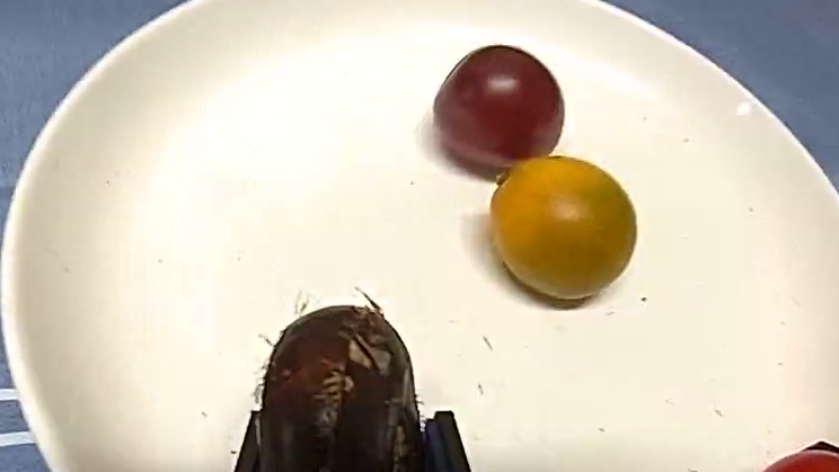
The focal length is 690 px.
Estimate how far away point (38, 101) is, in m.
0.232
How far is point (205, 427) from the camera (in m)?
0.159
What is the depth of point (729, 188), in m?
0.222
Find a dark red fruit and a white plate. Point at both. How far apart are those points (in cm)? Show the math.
Dark red fruit: pixel (495, 106), depth ≈ 19.5 cm
White plate: pixel (156, 243), depth ≈ 18.6 cm
Gap in the image plane ≈ 10.4 cm
Depth gap = 19.5 - 18.6 = 0.9 cm
Total distance = √(gap in the image plane² + depth gap²) = √(10.4² + 0.9²) = 10.4 cm
